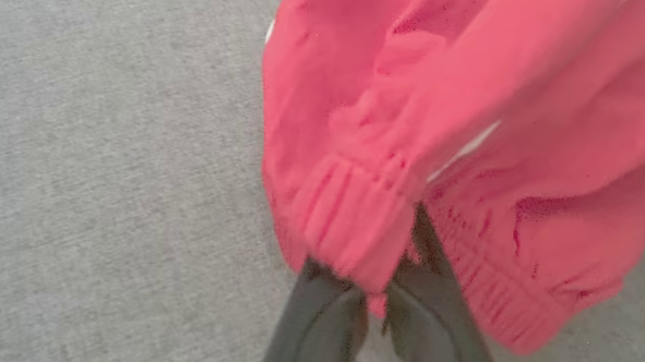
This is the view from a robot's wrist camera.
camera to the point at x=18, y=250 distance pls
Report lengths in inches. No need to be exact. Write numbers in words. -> Seven inches.
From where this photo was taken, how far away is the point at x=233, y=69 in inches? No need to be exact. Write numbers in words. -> Nine inches.
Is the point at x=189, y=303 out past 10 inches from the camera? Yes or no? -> No.
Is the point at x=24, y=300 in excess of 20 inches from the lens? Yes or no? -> No.
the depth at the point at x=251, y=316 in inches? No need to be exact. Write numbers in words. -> Seven inches.
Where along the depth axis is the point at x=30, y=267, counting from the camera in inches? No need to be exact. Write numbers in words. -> Seven inches.
